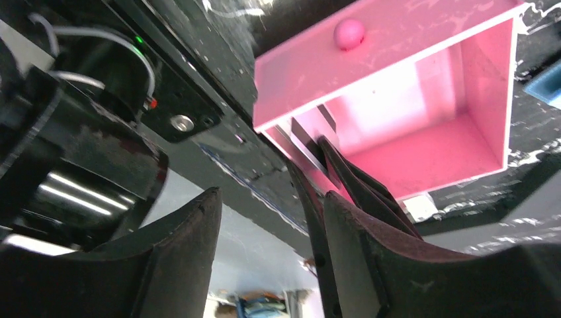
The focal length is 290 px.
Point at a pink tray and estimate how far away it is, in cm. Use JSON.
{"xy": [413, 91], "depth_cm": 26.0}
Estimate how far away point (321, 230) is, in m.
0.199
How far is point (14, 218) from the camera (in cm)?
11.5
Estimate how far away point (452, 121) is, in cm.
28.5
